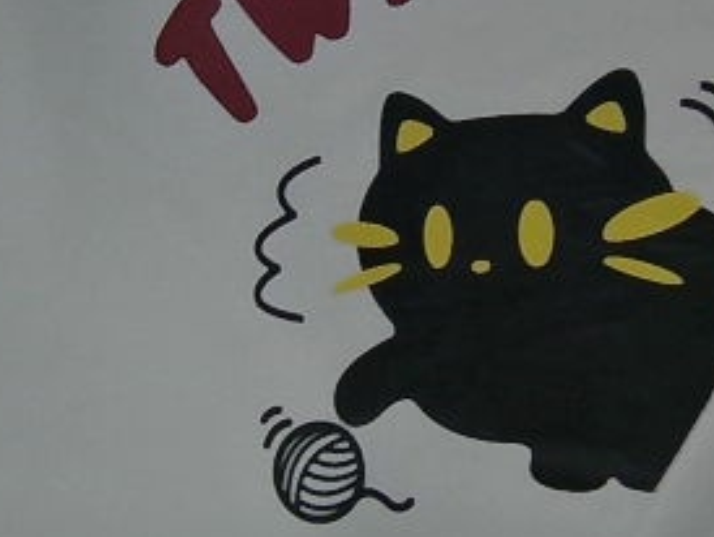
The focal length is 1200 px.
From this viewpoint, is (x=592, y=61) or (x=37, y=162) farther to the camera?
(x=37, y=162)

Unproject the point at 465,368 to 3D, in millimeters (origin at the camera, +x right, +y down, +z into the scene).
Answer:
(33, 30, 365)

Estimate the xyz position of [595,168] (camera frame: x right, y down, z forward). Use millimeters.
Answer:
(71, -30, 353)

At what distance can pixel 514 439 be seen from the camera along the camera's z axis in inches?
14.13

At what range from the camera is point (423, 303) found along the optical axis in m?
0.37

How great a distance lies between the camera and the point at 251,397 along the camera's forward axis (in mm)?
389

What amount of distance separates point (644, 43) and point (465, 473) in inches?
5.47

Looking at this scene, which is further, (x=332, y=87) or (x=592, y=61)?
(x=332, y=87)

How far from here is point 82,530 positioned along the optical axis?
0.41 meters

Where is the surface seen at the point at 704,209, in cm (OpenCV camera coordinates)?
(10.0, -1.7, 34.1)

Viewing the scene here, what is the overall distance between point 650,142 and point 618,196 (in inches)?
0.72

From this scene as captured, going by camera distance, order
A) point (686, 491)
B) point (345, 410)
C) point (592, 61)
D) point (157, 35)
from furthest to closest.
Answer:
point (157, 35) → point (345, 410) → point (592, 61) → point (686, 491)

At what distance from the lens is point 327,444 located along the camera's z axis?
1.245 feet

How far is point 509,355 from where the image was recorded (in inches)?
14.19

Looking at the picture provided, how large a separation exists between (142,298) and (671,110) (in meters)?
0.18

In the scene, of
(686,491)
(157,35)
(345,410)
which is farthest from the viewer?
(157,35)

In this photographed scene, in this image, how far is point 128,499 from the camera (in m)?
0.40

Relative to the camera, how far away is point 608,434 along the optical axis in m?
0.35

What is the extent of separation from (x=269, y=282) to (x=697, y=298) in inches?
5.27

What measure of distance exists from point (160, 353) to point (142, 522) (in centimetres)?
5.5

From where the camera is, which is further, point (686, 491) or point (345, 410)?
point (345, 410)

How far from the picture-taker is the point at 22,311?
1.372ft

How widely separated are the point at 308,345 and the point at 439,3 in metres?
0.11
